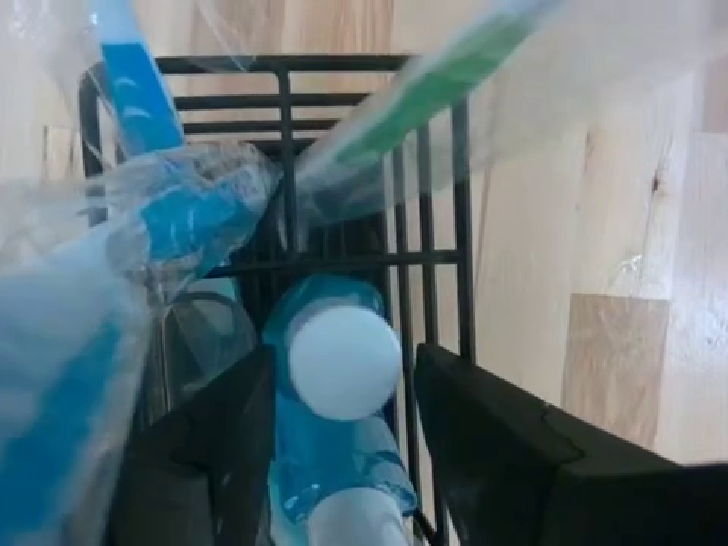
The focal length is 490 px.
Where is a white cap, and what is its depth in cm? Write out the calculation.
Pixel: (345, 346)
Opposite edges: (345, 305), (345, 419)
Span in the image = 419 - 305 = 114 px
Actual span ≈ 2.2 cm
Depth = focal length × actual span / span in the image = 490 × 2.2 / 114 = 9.5 cm
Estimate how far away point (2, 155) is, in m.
0.18
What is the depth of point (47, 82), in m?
0.18
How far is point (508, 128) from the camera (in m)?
0.20
